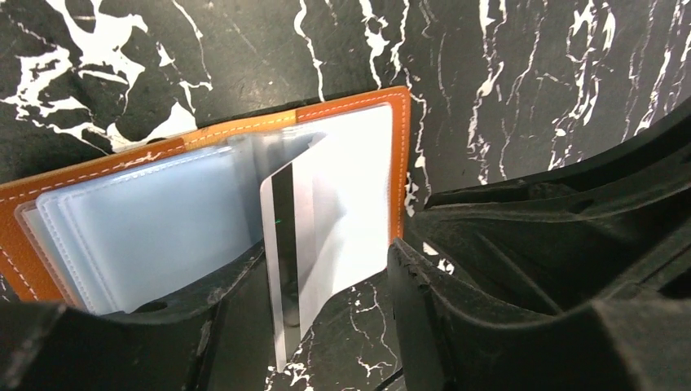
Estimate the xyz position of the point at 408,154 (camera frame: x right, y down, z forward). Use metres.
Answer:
(0.036, -0.023, 0.184)

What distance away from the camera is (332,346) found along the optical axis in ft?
0.729

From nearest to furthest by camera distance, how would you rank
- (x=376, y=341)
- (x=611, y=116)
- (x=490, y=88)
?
(x=490, y=88), (x=376, y=341), (x=611, y=116)

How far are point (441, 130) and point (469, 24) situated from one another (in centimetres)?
5.3

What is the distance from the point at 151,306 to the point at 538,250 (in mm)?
139

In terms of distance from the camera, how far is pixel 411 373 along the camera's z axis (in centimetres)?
10.5

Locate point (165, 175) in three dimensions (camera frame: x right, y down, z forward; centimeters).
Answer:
(-5.9, -0.8, 11.8)

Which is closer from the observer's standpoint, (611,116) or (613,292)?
(613,292)

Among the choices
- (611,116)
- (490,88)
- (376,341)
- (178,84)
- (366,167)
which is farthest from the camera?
(611,116)

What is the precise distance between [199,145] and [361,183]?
7.3cm

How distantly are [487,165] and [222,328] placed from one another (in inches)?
7.86

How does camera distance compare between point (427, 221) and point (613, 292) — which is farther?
point (427, 221)

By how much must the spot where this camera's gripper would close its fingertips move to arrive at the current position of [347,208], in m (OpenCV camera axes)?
(0.006, -0.013, 0.016)

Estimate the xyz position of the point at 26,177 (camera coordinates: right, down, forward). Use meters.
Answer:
(-0.095, -0.007, 0.105)

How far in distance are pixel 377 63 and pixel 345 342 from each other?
0.171 metres

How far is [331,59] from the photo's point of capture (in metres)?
0.140

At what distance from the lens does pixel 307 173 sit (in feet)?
0.456

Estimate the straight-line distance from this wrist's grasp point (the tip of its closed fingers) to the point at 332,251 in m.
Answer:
0.020

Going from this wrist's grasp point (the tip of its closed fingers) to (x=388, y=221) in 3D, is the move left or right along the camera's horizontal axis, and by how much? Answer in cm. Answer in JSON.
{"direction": "right", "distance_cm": 2.9}

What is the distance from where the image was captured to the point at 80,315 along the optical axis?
39 mm

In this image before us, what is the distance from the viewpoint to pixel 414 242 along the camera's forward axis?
220mm

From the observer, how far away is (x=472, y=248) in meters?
0.163

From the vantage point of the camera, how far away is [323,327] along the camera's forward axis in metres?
0.210

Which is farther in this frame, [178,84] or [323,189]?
[323,189]

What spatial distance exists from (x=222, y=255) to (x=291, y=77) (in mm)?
74

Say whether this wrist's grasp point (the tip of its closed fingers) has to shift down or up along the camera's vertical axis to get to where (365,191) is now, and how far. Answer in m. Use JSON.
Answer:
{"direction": "up", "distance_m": 0.021}

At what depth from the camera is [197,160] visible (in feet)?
0.401
